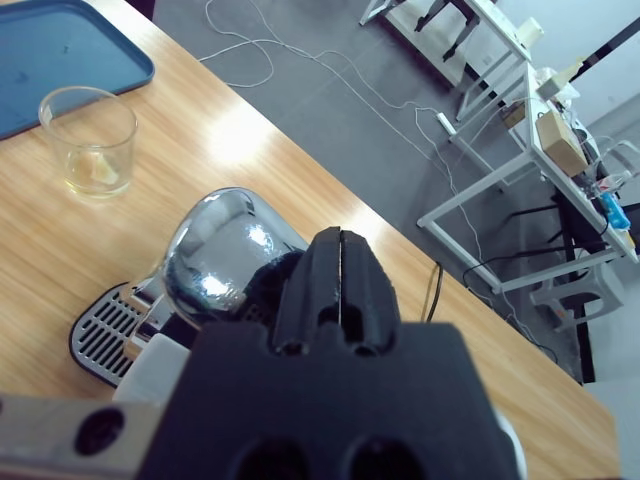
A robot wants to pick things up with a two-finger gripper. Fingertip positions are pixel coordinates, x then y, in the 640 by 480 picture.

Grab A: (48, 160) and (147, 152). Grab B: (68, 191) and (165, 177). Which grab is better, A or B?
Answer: A

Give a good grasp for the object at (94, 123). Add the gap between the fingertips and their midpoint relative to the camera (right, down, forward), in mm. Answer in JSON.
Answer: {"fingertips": [[31, 129], [144, 137]], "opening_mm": 90, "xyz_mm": [-226, -116, 279]}

